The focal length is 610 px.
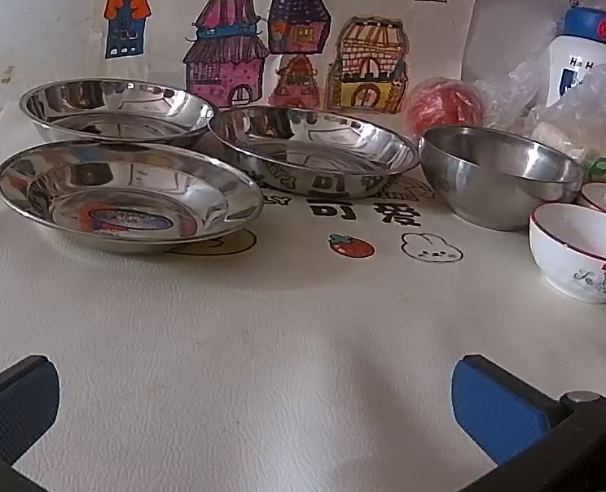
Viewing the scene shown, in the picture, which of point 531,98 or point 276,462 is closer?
point 276,462

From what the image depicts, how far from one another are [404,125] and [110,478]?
0.50 meters

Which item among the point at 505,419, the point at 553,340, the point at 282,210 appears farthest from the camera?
the point at 282,210

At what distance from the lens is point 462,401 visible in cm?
13.1

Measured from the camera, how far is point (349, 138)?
0.51m

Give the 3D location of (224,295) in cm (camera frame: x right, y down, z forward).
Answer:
(-3.7, 2.4, 28.5)

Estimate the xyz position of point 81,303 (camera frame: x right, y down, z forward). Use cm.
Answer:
(-9.9, 2.7, 25.9)

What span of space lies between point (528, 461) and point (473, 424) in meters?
0.05

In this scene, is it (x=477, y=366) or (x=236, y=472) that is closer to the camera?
(x=477, y=366)

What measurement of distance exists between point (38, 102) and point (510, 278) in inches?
14.45

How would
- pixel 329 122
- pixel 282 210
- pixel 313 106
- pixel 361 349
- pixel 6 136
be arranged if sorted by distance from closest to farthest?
pixel 361 349 < pixel 282 210 < pixel 6 136 < pixel 329 122 < pixel 313 106

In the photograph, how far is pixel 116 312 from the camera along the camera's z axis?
0.846 feet

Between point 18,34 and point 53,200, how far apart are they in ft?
0.96

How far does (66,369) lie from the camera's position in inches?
8.53

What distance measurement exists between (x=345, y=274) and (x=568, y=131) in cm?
25.4

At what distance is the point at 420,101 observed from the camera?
54.9 centimetres

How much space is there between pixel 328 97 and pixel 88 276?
370mm

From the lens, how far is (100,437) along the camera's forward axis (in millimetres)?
190

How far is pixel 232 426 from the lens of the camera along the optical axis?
0.677 feet

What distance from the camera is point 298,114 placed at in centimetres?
52.4

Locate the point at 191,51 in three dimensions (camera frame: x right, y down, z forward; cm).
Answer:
(-10.5, -18.5, 55.1)

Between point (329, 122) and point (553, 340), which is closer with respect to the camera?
point (553, 340)

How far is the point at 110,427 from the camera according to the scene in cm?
19.5
